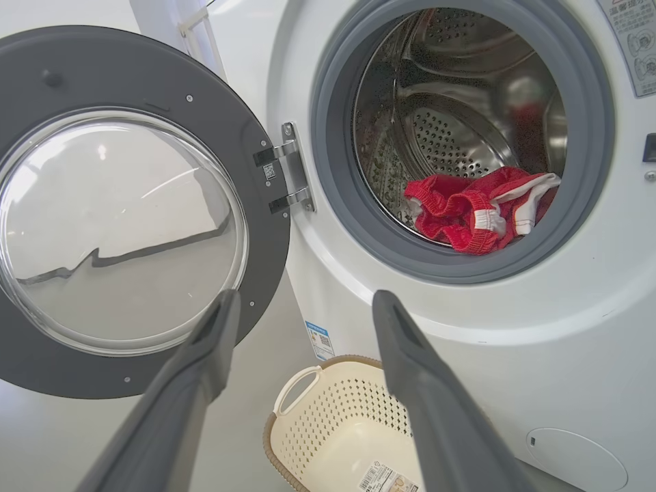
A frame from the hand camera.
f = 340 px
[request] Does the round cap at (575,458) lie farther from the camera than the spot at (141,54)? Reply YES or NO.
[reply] YES.
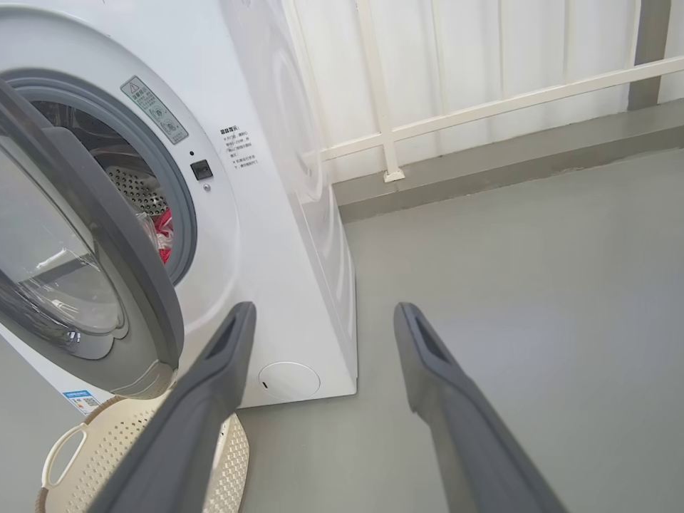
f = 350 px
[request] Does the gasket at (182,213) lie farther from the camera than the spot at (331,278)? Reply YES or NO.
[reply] NO.
